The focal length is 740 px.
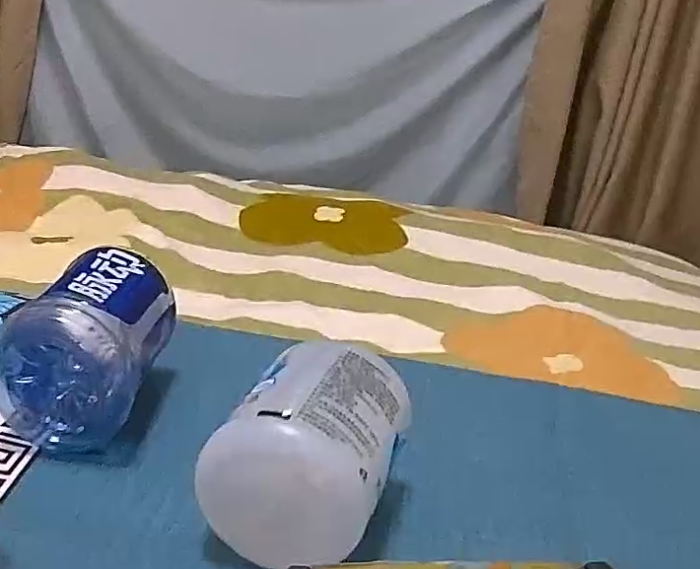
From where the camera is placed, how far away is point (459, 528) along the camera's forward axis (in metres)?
0.274

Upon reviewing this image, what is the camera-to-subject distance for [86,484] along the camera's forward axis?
271 millimetres

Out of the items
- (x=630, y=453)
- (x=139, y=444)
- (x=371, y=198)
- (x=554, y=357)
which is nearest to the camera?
(x=139, y=444)

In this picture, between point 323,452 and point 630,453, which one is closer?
point 323,452

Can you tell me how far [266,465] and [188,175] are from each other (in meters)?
1.062

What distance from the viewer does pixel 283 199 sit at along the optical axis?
120.0 centimetres

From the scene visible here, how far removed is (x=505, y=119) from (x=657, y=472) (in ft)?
4.386

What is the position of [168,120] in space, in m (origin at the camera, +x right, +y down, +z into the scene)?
(-0.410, -0.374, 1.593)

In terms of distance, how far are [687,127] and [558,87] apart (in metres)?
0.283

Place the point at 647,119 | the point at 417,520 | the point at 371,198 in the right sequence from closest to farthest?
the point at 417,520
the point at 371,198
the point at 647,119

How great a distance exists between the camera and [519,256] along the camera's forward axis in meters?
1.112

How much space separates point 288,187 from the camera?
130.7cm

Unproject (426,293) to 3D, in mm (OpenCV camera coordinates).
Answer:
(100, 11, 964)

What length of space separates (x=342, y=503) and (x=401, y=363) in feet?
0.610

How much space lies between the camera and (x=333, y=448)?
0.222 m

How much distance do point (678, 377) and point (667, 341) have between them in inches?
4.69

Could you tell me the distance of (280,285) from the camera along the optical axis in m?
0.931

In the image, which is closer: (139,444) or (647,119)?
(139,444)

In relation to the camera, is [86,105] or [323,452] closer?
[323,452]

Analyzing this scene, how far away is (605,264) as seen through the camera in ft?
3.737

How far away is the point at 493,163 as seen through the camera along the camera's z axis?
1607 millimetres

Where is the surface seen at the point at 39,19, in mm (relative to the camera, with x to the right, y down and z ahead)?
(-710, -623, 1497)

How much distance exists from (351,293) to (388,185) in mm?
737
